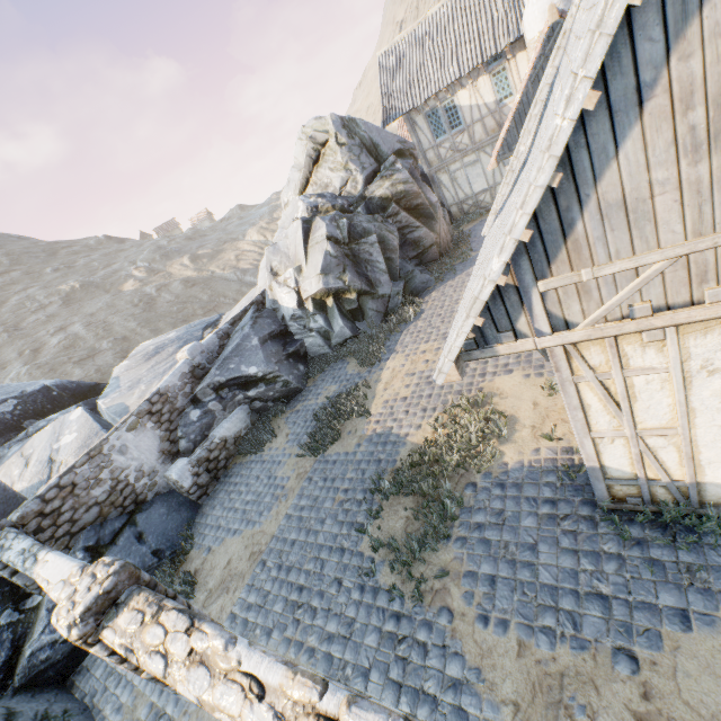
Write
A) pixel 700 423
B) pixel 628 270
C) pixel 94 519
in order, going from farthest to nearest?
pixel 94 519 → pixel 700 423 → pixel 628 270

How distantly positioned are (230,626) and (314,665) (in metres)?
2.11

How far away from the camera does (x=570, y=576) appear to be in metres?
4.56

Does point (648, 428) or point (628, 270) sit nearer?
point (628, 270)

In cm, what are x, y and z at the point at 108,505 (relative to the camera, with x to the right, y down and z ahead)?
(-630, 362, 902)

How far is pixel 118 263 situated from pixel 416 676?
83.2 metres

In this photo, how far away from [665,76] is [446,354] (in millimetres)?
2487

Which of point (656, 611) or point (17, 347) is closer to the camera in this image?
point (656, 611)

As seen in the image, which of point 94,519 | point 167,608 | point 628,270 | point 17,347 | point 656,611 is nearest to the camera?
point 628,270

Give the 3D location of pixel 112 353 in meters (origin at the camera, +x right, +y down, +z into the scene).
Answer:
(-25.43, -0.75, 36.91)

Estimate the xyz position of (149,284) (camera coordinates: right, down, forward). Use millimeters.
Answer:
(-32520, -11707, 55500)

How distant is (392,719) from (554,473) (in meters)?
4.78

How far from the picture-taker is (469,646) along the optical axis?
14.8ft

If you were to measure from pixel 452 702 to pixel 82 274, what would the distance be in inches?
3294

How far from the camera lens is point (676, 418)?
3758mm

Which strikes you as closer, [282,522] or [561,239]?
[561,239]

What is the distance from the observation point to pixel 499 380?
8062mm

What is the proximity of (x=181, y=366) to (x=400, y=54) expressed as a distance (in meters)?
18.1

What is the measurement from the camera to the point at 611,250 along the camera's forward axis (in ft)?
9.36

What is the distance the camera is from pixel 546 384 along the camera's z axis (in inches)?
281

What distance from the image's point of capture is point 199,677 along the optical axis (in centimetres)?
268

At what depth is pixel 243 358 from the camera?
1208 cm

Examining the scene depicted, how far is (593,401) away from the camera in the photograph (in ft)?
13.1
